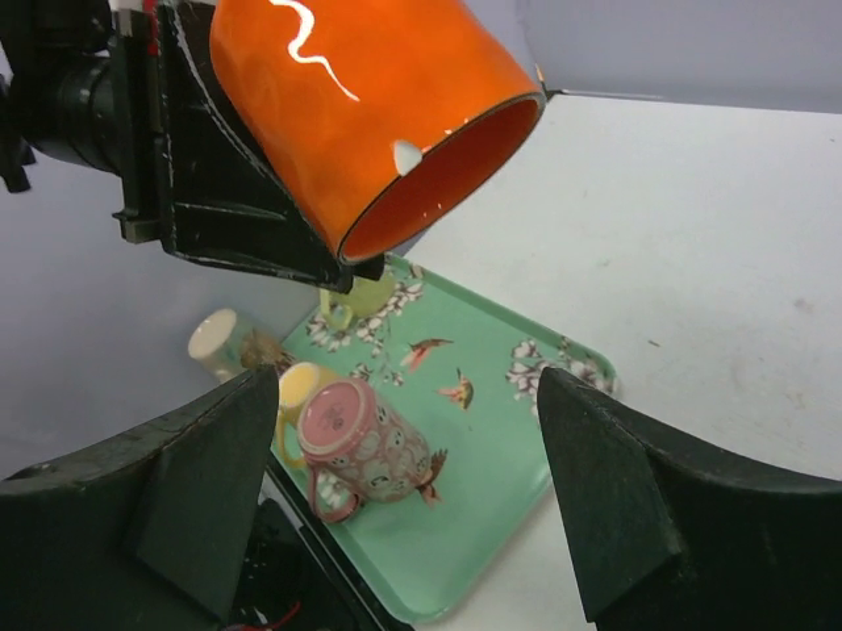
the mug at pixel 355,439 depth along approach from fingertips ... 12.5 cm
the mug at pixel 355,439 L/R of the jaws ... left
